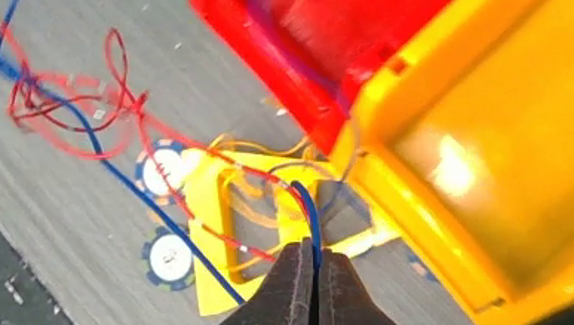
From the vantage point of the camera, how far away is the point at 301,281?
4.61 inches

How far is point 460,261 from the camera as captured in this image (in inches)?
11.40

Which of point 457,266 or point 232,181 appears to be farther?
point 232,181

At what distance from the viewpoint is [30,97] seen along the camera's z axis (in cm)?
43.5

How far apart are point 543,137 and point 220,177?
0.177 m

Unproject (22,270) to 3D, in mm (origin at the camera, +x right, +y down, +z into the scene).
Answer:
(-172, 71, 427)

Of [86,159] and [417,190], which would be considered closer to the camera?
[417,190]

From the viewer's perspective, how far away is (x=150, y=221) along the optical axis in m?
0.398

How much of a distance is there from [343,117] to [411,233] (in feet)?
0.212

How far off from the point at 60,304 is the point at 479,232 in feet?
0.879

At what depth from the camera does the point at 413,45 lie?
0.269 meters

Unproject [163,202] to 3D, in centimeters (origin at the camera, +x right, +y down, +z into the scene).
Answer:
(-7.4, 2.5, 39.3)

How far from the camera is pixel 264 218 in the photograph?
371 mm

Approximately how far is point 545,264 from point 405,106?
0.105 meters

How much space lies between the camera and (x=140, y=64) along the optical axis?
40.9 centimetres

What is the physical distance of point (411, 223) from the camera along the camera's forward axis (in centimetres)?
30.3

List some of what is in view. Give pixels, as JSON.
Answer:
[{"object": "red strand", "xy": [51, 107]}]

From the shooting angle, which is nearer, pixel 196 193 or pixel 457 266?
pixel 457 266
